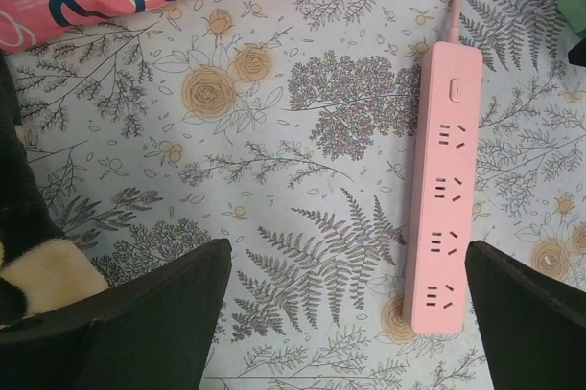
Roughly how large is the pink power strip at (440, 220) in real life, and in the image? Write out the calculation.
Real span ~ 22.8 cm
Endpoints: (432, 332), (454, 43)
Span in the image = sqrt((454 - 432)**2 + (332 - 43)**2) = 290 px
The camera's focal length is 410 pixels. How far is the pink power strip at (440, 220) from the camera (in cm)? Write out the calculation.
Distance = focal length * real span / span in the image = 410 * 22.8 / 290 = 32.2 cm
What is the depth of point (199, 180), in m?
0.310
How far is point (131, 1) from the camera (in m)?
0.273
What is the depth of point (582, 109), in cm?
38.5
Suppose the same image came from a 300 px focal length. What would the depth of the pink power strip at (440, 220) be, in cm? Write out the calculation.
Distance = focal length * real span / span in the image = 300 * 22.8 / 290 = 23.6 cm
